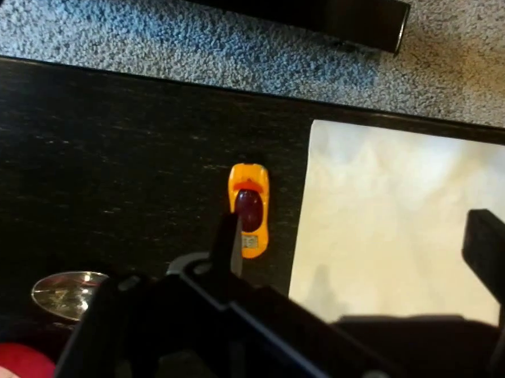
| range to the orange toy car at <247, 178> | 30.9 centimetres |
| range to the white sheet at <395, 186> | 31.5 centimetres |
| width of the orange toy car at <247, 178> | 2.8 centimetres |
